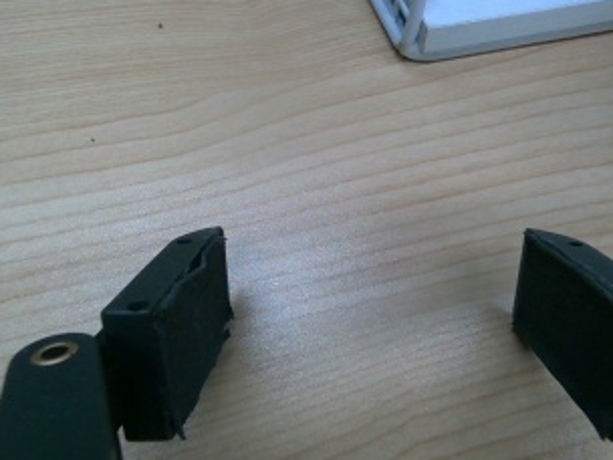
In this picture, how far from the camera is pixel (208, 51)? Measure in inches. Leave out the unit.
6.1
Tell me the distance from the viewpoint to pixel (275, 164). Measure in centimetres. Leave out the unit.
12.9
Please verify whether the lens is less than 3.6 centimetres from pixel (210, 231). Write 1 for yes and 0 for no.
0
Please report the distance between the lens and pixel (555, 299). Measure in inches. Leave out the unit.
3.1
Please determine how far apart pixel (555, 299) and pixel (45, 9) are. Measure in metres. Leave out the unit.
0.197
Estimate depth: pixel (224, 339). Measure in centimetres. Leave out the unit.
10.1
